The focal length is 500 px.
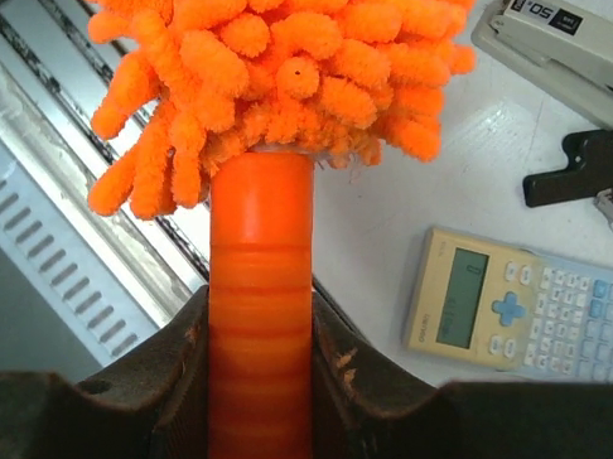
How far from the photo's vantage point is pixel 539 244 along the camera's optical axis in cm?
34.1

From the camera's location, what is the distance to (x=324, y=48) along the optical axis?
95 mm

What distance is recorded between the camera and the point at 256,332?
0.104 metres

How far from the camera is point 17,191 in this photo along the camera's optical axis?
11.17 inches

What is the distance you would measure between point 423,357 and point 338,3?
26.7cm

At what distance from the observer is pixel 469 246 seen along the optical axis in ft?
1.046

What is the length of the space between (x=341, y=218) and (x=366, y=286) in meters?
0.046

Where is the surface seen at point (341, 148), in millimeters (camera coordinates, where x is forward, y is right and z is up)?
(110, 7, 18)

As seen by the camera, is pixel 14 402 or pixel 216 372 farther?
pixel 216 372

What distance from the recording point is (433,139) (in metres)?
0.117

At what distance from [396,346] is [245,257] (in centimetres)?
23.7

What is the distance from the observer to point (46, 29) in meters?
0.293

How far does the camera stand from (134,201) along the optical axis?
106mm

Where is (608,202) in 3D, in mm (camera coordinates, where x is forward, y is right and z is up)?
(344, 199, 18)

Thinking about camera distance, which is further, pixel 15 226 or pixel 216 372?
pixel 15 226

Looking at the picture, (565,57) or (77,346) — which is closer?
(77,346)

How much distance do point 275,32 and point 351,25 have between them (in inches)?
0.59

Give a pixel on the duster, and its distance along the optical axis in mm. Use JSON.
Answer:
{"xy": [270, 34], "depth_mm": 99}
